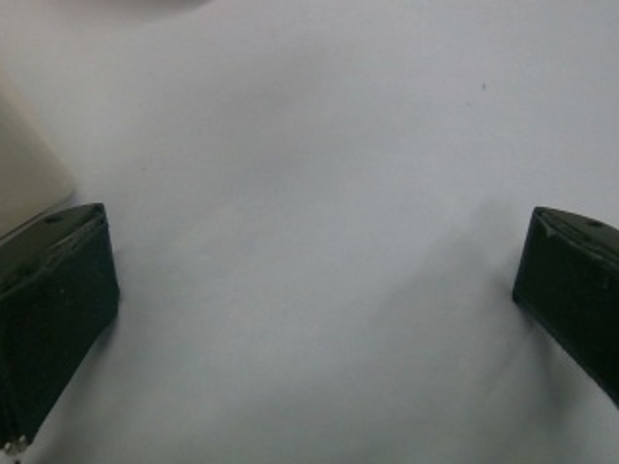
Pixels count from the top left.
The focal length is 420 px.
The spot at (501, 410) is at a depth of 9.1 centimetres.
The direct distance between the spot at (501, 410) and the spot at (113, 130) works out to 11.6 centimetres.
In camera coordinates, the spot at (343, 381) has a depth of 9.0 centimetres.
From where the picture was taken, the spot at (204, 57) is about 12.2 centimetres away.
The estimated depth of the spot at (113, 130) from the camera is 10.9 centimetres.
The camera sees the spot at (103, 49) at a depth of 12.0 centimetres.
The spot at (53, 277) has a depth from the camera of 6.4 centimetres.
From where the picture was taken, the spot at (157, 391) is about 8.5 centimetres away.
